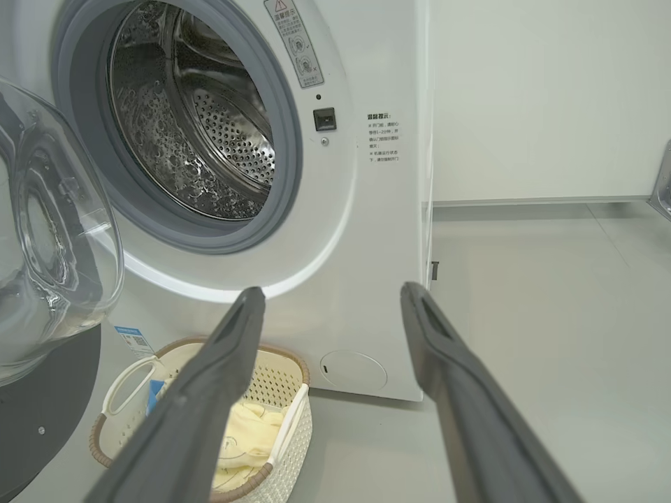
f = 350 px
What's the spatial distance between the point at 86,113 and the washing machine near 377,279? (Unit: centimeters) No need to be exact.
Around 42 centimeters.

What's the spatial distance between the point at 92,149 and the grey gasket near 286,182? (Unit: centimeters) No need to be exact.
Around 27 centimeters.

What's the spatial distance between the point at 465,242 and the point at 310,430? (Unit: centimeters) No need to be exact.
Around 65 centimeters.

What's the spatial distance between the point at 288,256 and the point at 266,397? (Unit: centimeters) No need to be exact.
Around 28 centimeters.

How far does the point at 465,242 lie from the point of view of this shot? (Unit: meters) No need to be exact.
Estimated at 0.94 meters.

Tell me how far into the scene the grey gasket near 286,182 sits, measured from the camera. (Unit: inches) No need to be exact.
15 inches, roughly.

